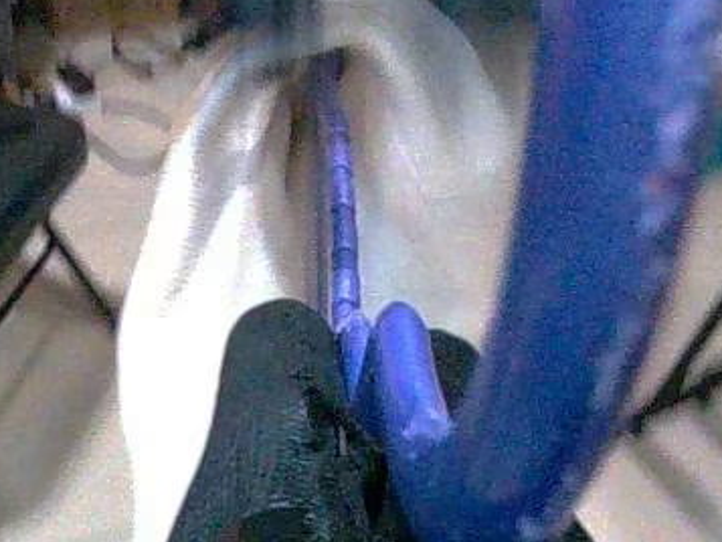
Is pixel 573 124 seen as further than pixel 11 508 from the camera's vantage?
No

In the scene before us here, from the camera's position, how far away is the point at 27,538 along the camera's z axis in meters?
0.894

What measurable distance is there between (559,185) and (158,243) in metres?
0.093

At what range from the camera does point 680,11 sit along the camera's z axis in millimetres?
53

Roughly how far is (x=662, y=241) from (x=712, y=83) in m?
0.011

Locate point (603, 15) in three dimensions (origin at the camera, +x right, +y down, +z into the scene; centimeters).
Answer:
(1.5, -1.6, 5.2)

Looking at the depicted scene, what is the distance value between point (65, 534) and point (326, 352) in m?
0.927

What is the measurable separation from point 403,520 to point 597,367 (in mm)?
19

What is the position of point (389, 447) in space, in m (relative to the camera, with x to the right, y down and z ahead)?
(0.002, 0.014, 0.065)

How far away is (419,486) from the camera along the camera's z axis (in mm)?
62

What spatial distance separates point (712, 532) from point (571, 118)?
112.0cm

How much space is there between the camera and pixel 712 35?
2.16 inches

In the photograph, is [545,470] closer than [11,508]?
Yes

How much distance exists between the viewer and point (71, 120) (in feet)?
2.923

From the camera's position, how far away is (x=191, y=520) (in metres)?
0.062

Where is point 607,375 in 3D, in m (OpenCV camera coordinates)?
(0.016, 0.007, 0.056)

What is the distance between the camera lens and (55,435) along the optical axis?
0.998 meters

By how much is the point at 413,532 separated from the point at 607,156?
0.100 feet

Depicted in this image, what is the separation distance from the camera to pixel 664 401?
1.159 meters

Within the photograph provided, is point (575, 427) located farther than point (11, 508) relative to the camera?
No

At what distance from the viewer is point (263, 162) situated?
0.134m
